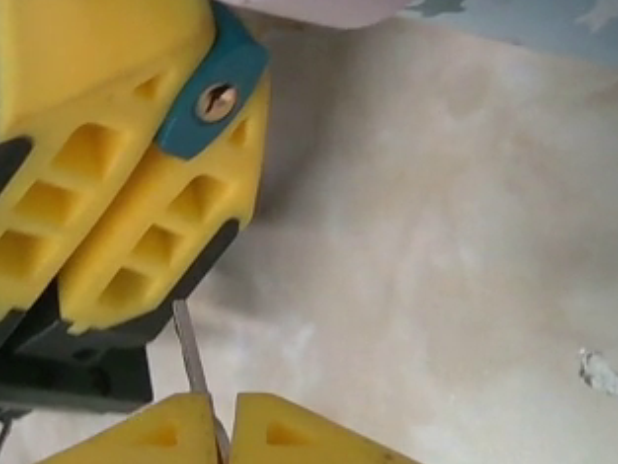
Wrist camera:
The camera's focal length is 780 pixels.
The range from the camera to point 109,449 is 7.8cm.
The range from the camera to point 318,147 is 18.8cm.
The range from the camera to point 356,393 is 17.8cm.
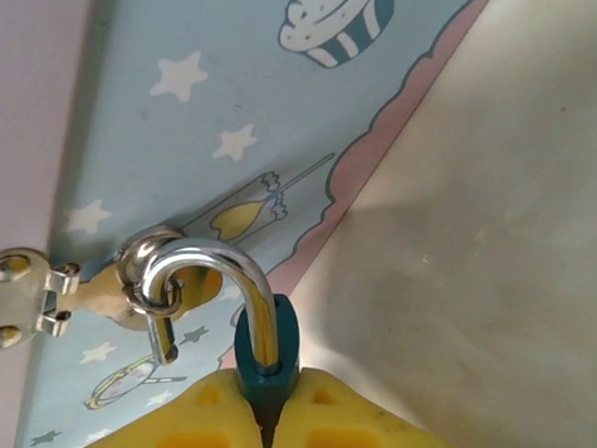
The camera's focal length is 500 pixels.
The range from the camera to point 79,244 is 7.4cm.
The range from the camera to point 283,83 is 7.0cm.
The range from the camera to point 220,45 is 6.1cm.
